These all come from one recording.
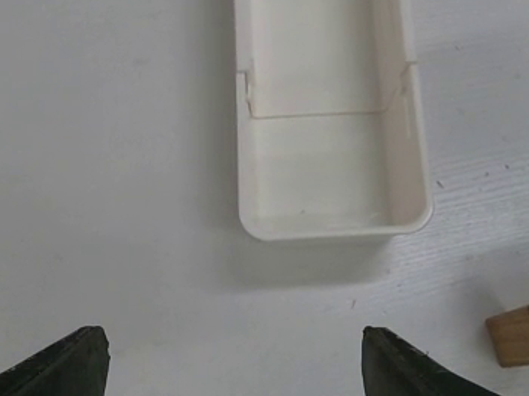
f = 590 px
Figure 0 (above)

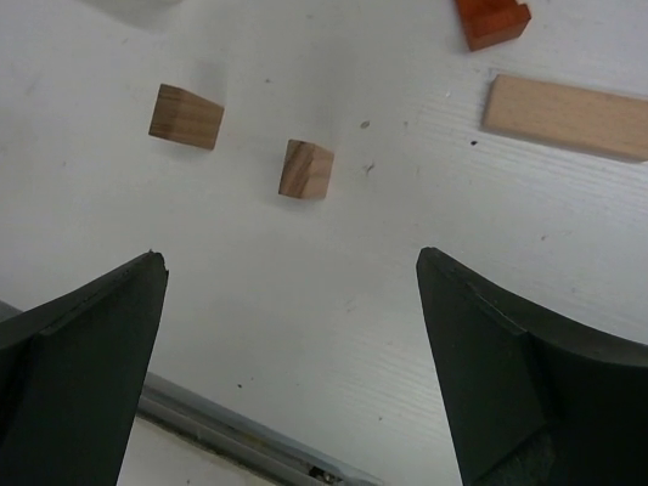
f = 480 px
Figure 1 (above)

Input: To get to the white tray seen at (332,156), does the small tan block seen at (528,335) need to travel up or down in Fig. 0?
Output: up
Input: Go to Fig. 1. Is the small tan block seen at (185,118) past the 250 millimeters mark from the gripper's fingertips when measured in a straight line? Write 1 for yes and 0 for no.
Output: 0
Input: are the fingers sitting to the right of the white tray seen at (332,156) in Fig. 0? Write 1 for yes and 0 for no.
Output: 0
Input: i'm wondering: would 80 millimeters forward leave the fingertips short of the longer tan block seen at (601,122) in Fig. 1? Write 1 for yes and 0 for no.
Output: 1
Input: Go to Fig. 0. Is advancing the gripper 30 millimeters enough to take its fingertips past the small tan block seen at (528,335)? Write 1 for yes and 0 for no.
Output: 0
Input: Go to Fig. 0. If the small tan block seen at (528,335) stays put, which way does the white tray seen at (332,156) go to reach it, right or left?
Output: right
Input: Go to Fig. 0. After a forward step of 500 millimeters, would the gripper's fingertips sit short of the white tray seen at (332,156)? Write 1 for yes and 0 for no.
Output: 0
